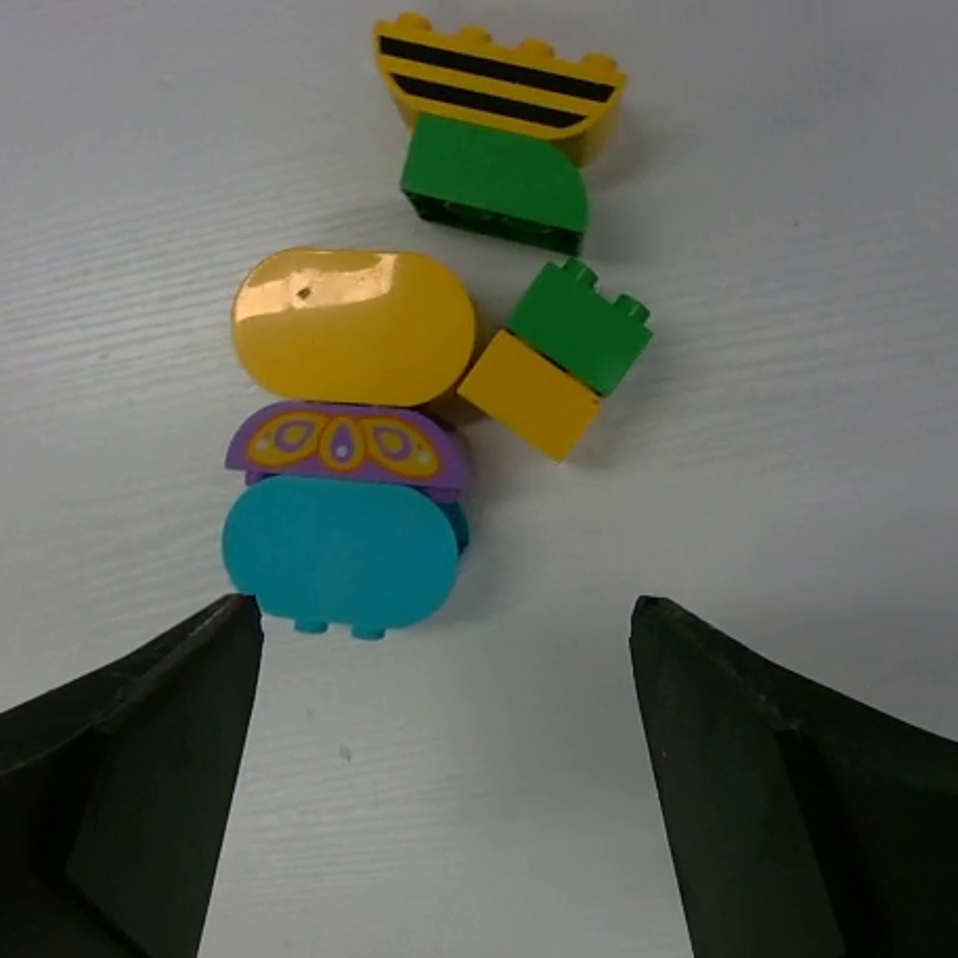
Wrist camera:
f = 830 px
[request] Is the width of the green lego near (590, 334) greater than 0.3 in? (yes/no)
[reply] yes
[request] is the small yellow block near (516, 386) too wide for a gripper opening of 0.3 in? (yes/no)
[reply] yes
